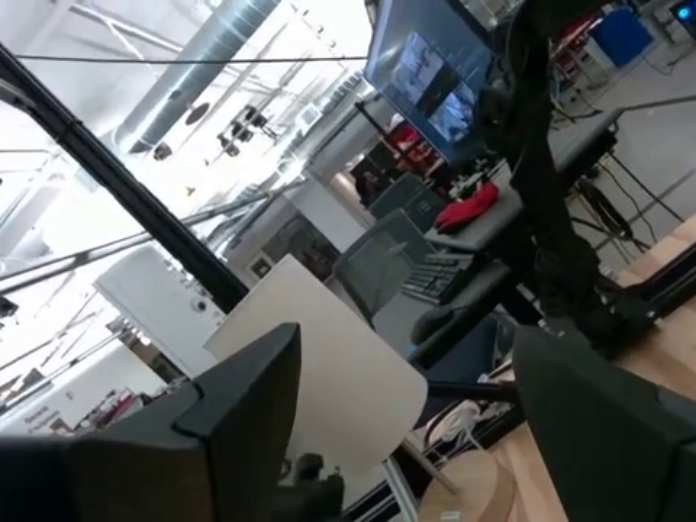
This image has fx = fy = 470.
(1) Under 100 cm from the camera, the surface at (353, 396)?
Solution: yep
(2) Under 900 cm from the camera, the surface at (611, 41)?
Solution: yep
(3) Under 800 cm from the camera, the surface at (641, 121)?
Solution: yep
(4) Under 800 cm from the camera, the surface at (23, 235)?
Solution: yep
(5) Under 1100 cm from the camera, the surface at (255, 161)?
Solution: yep
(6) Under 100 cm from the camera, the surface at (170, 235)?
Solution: yep
